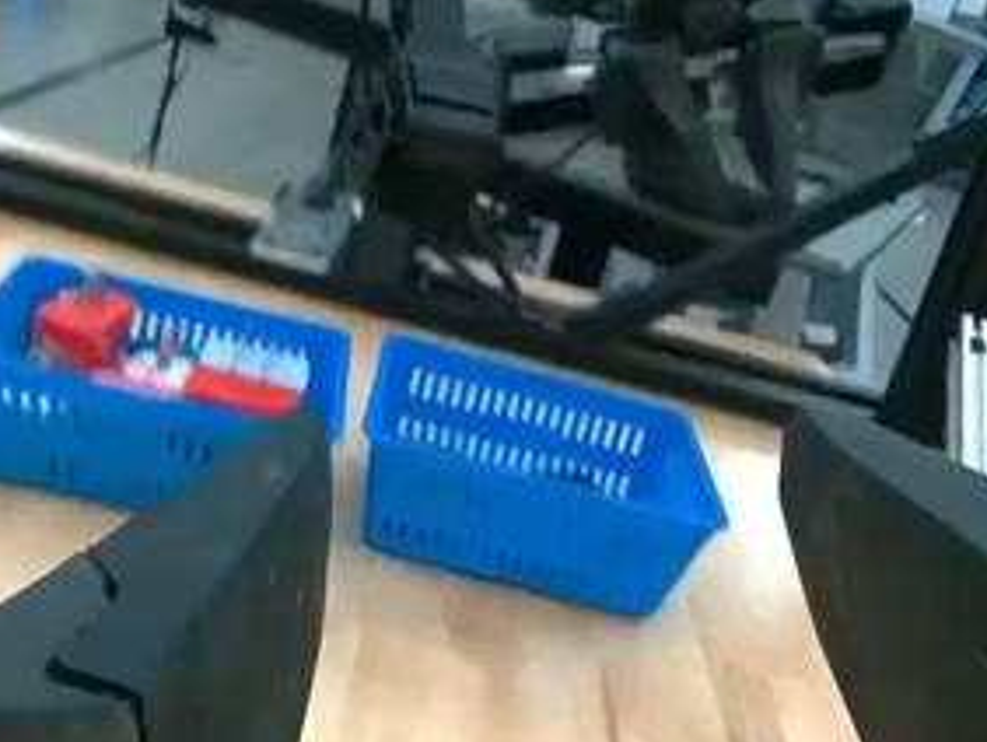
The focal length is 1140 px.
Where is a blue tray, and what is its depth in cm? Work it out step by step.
Position in the image: (544, 491)
Edges: (370, 438), (718, 530)
Apparent size = √((718 - 370)² + (530 - 438)²) = 360 px
Actual size ≈ 13.9 cm
Distance = focal length × actual size / apparent size = 1140 × 13.9 / 360 = 44.0 cm
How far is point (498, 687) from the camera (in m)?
0.41
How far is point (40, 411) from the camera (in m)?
0.42
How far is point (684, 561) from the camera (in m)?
0.45
